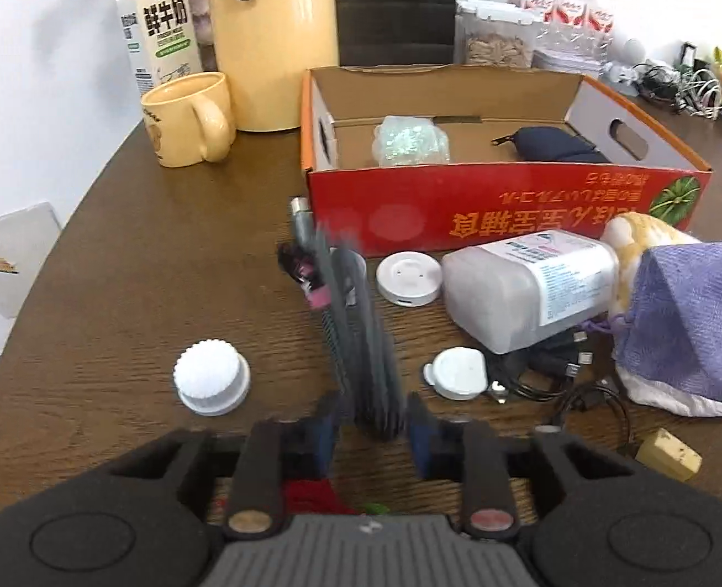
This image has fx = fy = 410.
Between pixel (504, 352) and pixel (490, 156), the object deeper in the scene is pixel (490, 156).
The distance from the camera to pixel (397, 34) is 19 inches.
Comparing pixel (584, 562) with pixel (189, 422), the nearer to the camera is pixel (584, 562).
